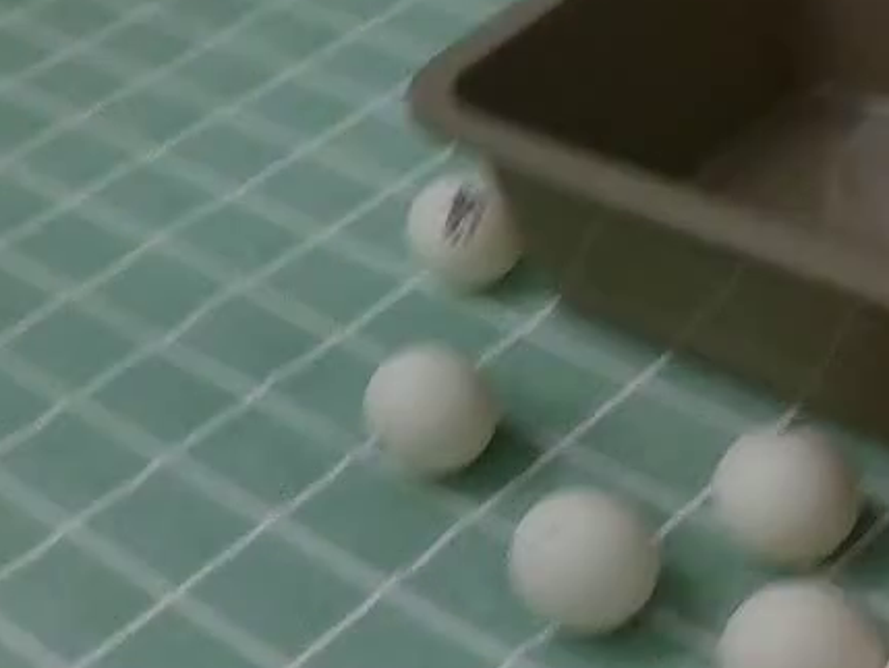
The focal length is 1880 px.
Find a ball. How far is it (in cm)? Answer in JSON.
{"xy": [583, 561], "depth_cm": 48.7}
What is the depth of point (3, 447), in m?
0.608
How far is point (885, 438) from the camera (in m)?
0.552
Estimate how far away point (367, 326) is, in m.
0.633
